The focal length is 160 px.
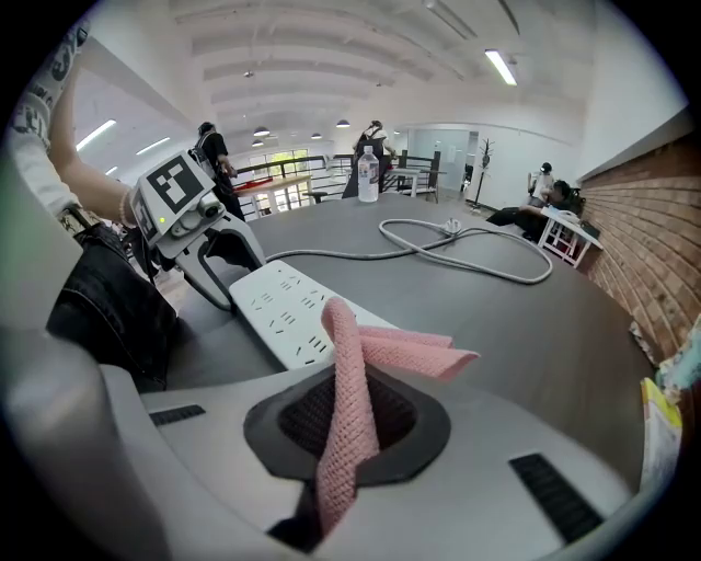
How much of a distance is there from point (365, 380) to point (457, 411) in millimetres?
97

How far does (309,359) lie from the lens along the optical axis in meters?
0.122

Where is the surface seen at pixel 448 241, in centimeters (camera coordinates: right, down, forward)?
(20.7, -8.1, 32.5)

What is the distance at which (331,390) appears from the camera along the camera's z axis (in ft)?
0.252

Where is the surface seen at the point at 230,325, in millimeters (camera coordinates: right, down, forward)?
(-152, 59, 173)

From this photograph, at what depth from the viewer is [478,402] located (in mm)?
102

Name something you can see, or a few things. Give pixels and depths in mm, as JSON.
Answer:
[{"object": "strip", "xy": [278, 307], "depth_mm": 164}, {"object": "cloth", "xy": [354, 361], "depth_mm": 86}]

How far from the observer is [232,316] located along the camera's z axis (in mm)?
186

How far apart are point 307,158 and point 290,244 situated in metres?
3.084

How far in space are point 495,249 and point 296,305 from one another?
1.390 ft

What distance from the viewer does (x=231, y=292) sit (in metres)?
0.184

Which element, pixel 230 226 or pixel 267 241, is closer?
pixel 230 226

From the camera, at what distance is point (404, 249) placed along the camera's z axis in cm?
30.7

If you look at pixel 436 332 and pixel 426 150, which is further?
pixel 426 150

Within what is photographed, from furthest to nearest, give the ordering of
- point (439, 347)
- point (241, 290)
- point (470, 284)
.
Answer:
point (470, 284), point (241, 290), point (439, 347)

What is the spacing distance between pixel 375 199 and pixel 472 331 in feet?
1.927

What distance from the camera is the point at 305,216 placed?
0.497 meters

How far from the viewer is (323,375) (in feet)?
0.259
